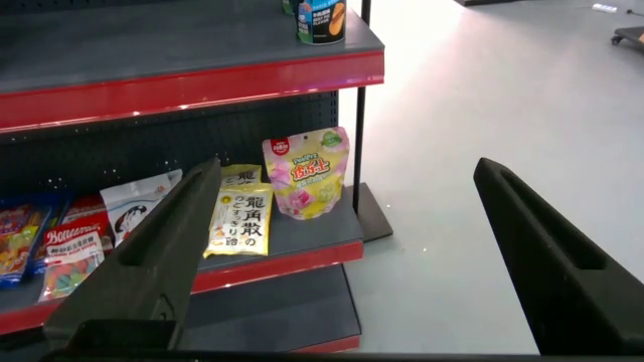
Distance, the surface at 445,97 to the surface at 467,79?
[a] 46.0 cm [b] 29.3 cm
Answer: b
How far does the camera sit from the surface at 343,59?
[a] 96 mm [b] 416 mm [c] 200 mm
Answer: b
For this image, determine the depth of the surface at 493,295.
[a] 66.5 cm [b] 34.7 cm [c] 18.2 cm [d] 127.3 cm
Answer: d
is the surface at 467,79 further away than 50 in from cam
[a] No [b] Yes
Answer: b
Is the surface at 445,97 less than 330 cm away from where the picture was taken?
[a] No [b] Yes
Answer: b
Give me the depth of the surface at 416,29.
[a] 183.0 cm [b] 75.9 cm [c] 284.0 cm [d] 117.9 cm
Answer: c
